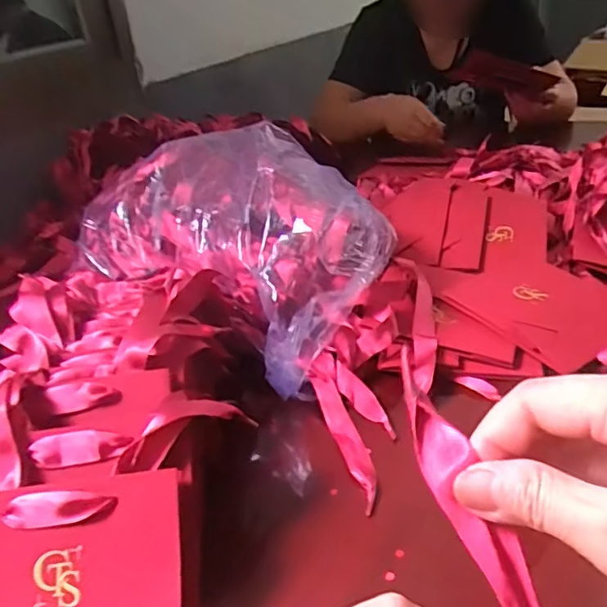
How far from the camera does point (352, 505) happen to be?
1.322 ft

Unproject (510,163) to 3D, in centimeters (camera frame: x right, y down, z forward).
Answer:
(30.1, -20.4, 84.5)

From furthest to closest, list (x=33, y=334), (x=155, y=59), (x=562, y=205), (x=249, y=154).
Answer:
(x=155, y=59)
(x=562, y=205)
(x=249, y=154)
(x=33, y=334)

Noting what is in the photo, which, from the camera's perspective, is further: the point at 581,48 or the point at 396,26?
the point at 581,48

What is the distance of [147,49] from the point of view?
3.523 feet

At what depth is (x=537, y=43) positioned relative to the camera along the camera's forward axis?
1.199 metres

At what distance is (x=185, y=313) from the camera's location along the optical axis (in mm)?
480

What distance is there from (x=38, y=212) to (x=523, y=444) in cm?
91.3

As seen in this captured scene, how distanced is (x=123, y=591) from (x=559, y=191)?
692mm

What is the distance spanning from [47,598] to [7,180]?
0.677m

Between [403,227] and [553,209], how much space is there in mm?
200

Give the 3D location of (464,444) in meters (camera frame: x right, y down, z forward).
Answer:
(0.056, 0.049, 0.203)

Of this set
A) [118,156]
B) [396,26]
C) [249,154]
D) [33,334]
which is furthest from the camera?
[396,26]

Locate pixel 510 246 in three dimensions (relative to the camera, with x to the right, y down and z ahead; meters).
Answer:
(0.237, -0.065, 0.665)

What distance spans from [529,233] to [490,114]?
69.5 centimetres

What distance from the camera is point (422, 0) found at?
1164mm

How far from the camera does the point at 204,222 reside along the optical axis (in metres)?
0.528

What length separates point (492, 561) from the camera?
188 mm

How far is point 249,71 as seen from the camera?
128.9cm

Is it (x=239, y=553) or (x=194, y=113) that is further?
(x=194, y=113)

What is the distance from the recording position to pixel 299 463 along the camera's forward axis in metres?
0.507

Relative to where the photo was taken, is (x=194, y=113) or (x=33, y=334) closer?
(x=33, y=334)
